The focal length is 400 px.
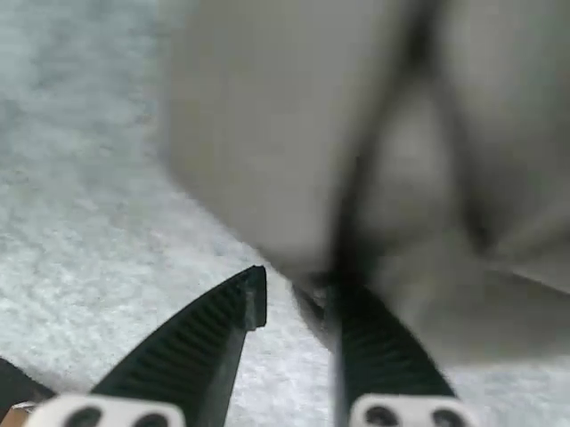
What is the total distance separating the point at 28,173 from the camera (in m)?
0.12

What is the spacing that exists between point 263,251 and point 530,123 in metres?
0.08

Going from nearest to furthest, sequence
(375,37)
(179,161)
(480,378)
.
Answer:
(375,37), (179,161), (480,378)

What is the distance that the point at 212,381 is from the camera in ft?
0.28

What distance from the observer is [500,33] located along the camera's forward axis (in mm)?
81

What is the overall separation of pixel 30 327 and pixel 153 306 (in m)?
0.07

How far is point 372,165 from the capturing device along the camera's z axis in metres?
0.10

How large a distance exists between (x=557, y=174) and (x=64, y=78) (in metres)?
0.12

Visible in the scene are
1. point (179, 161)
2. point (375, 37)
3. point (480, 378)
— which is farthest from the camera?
point (480, 378)

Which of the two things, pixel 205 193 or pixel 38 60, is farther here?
pixel 205 193

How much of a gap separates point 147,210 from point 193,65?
5.0cm

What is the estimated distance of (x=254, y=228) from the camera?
12.3 centimetres

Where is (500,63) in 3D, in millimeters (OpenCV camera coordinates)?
(43, -32, 84)

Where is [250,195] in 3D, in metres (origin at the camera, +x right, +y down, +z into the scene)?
(-0.012, -0.005, 0.114)

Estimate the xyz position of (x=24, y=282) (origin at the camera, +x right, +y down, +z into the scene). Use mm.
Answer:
(-103, 26, 153)

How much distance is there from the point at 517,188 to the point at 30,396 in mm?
251

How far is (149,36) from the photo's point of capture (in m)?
0.09

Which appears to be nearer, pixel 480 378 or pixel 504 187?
pixel 504 187

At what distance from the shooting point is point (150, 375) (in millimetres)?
84

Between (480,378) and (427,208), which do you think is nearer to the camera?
(427,208)

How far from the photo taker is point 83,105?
10.1 centimetres

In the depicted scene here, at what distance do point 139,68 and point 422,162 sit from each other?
7.2 centimetres

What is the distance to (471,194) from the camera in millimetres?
106
